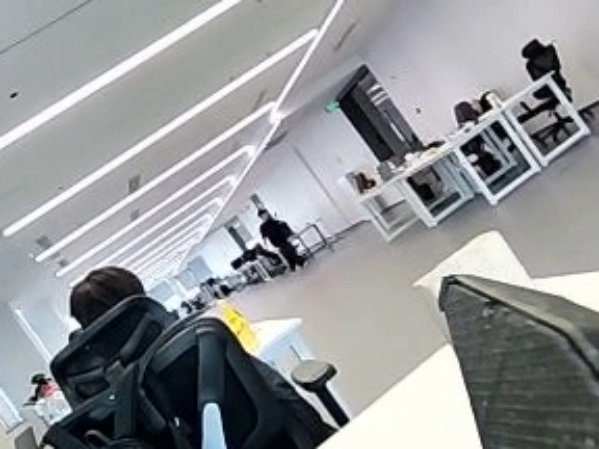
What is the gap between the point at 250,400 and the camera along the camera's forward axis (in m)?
1.349

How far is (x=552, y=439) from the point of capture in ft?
0.246

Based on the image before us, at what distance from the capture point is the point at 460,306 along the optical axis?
95mm

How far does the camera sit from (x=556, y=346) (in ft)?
0.236
